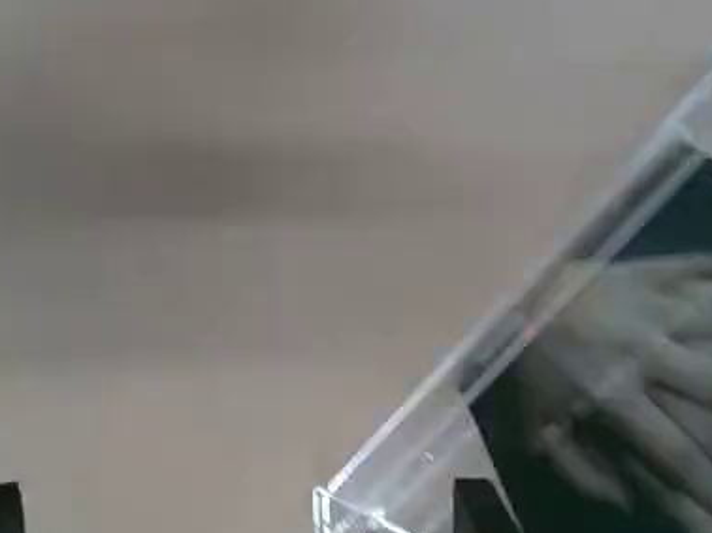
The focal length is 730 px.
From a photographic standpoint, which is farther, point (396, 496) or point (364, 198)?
point (396, 496)

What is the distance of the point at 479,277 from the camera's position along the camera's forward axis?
375mm

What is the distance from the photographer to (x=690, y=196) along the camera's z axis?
333 mm

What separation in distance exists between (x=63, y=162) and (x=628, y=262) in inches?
10.50

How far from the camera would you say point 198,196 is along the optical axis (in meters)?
0.345

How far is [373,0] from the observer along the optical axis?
1.012ft

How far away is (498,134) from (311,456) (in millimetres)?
209

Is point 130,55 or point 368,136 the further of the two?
point 368,136

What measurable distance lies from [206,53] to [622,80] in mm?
185

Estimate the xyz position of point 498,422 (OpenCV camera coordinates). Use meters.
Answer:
(0.067, 0.075, 0.362)

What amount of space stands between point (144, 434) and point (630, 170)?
291 millimetres

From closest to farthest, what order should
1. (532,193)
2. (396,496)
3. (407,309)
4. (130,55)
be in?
(130,55), (532,193), (407,309), (396,496)

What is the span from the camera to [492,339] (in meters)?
0.393

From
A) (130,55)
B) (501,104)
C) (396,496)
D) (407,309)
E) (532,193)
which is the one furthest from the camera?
(396,496)

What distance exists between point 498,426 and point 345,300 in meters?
0.095

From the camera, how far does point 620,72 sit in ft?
1.084

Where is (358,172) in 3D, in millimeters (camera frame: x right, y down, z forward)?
(1, -45, 344)

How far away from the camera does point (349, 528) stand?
0.448 metres

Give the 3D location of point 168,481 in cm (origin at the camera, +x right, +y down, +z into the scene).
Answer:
(-11.1, 12.6, 42.7)

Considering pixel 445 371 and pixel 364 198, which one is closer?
pixel 364 198

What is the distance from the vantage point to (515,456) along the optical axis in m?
0.345

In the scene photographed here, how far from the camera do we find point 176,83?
0.319m

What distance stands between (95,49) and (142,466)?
0.788 ft
